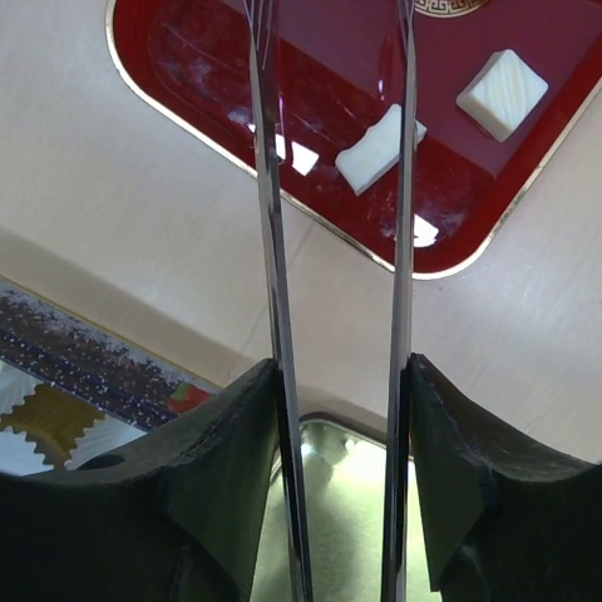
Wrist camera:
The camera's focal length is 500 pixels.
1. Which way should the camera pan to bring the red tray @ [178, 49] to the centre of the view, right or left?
left
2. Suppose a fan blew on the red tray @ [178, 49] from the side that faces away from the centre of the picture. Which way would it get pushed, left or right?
right
